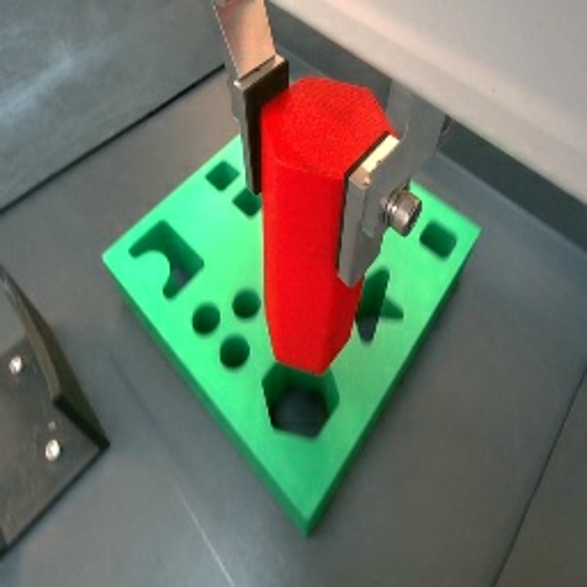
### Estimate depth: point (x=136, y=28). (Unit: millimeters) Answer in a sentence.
Point (x=136, y=28) appears at a camera distance of 457 millimeters.

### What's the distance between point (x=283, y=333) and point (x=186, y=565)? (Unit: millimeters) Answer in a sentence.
From point (x=283, y=333) to point (x=186, y=565) it is 158 millimeters.

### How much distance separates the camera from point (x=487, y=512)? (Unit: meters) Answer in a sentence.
From where the picture was taken, point (x=487, y=512) is about 0.252 meters away.

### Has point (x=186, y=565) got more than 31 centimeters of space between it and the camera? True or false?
False.

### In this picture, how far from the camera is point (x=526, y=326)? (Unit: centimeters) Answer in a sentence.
Point (x=526, y=326) is at a depth of 31.9 centimeters.

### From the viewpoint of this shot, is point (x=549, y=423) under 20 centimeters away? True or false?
False.

